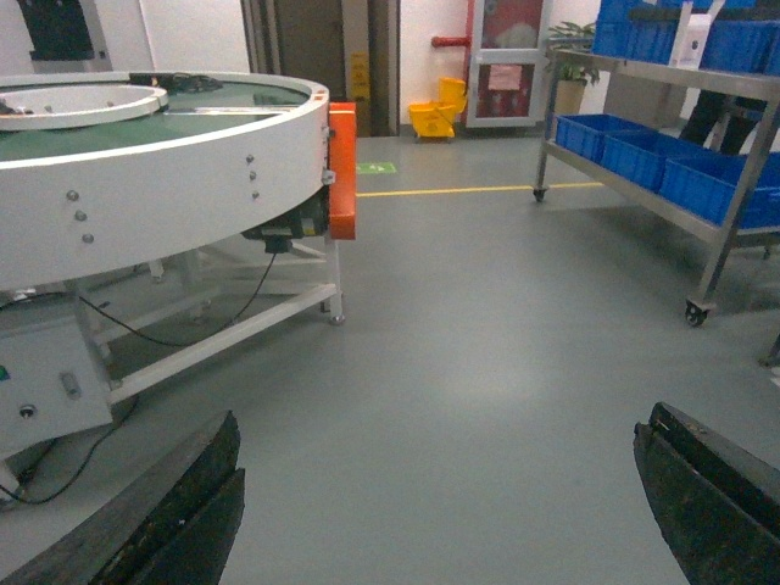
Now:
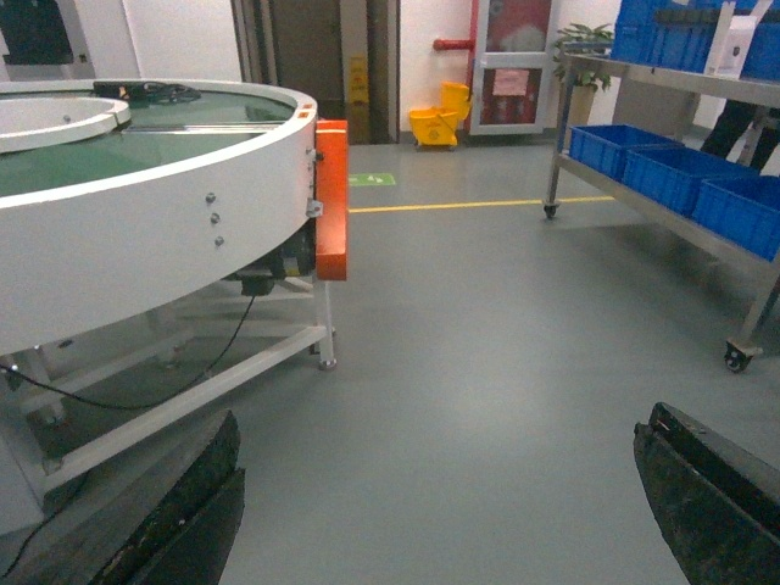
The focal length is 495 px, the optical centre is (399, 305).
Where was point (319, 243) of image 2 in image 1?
[332, 206]
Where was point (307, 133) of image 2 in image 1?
[322, 113]
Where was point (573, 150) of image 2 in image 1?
[558, 137]
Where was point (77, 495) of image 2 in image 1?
[129, 417]
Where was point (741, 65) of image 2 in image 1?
[700, 57]
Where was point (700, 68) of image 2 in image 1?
[665, 60]
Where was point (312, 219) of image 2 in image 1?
[326, 186]
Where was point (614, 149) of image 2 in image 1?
[594, 134]
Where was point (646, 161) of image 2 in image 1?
[621, 144]
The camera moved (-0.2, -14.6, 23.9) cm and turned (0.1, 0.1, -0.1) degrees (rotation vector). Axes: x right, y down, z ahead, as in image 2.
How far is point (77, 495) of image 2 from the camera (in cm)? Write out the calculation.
In image 1: (129, 417)
Lens distortion: small
Corrected for the turn = (129, 417) rotated by (-0.1, -0.1, 0.1) degrees = (128, 418)
Parallax in y = 418 - 495 = -77 px
Pixels from centre = 418 - 305 = 113 px
Depth = (focal length * move down - pixels from centre * move ahead) / parallax = (495 * (-14.6) - 113 * 23.9) / (-77) = (-7227 - 2700.7) / (-77) = -9927.7 / (-77) = 128.9 cm
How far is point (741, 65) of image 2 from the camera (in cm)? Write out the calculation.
In image 1: (700, 57)
Lens distortion: small
Corrected for the turn = (700, 57) rotated by (-0.1, -0.1, 0.1) degrees = (699, 59)
Parallax in x = 699 - 741 = -42 px
Pixels from centre = 699 - 399 = 300 px
Depth = (focal length * move right - pixels from centre * move ahead) / parallax = (495 * (-0.2) - 300 * 23.9) / (-42) = (-99 - 7170) / (-42) = -7269 / (-42) = 173.1 cm
